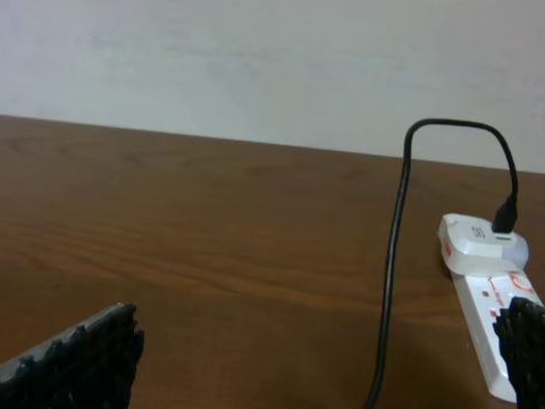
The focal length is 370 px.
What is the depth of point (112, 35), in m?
0.577
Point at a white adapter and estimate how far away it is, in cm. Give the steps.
Position in the image: (484, 255)
Edge pixels: (465, 313), (533, 290)
Span in the image = √((533 - 465)² + (313 - 290)²) = 72 px
True span ≈ 5.9 cm
Distance = focal length · true span / span in the image = 370 · 5.9 / 72 = 30.3 cm
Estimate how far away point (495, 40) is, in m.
0.510
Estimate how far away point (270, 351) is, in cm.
27.6
